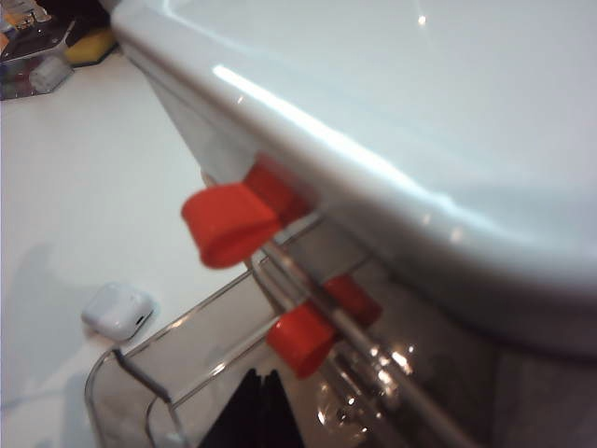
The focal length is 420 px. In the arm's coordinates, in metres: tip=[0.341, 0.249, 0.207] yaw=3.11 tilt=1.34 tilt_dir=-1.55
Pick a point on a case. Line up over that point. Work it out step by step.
Case: at (118, 311)
Where the gripper would land: below the image
Gap right in the image ≈ -0.187 m
Gap up in the image ≈ 0.152 m
Image right, in the arm's axes = (cos(yaw), sin(yaw)) = (cos(3.11), sin(3.11)) = (-1.000, 0.032)
Image up, in the arm's axes = (-sin(yaw), cos(yaw)) = (-0.032, -1.000)
Move = gap right × image right + gap up × image up = -0.187 × (-1.000, 0.032) + 0.152 × (-0.032, -1.000) = (0.182, -0.158) m
New position = tip + move = (0.341, 0.249) + (0.182, -0.158) = (0.523, 0.091) m
Length of the move = √(0.182² + (-0.158)²) = 0.241 m
Lined up to begin with (within 0.02 m)? 0.241 ≥ 0.02, so no
